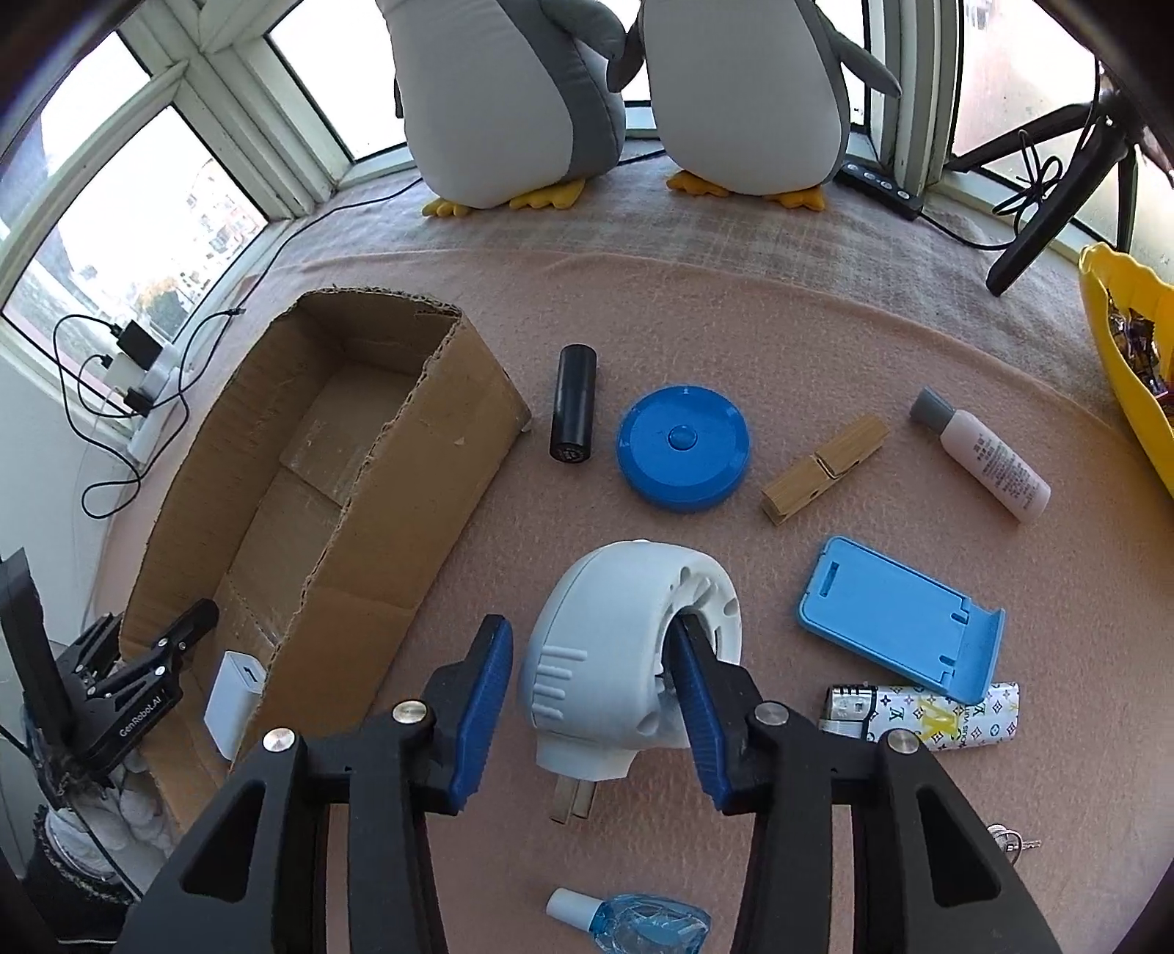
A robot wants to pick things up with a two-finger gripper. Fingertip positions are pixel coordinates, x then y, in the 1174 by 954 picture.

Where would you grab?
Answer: [[796, 438], [853, 506]]

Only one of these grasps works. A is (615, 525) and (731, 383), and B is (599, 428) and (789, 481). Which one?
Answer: A

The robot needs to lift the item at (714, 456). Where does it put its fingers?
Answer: [[655, 380], [723, 539]]

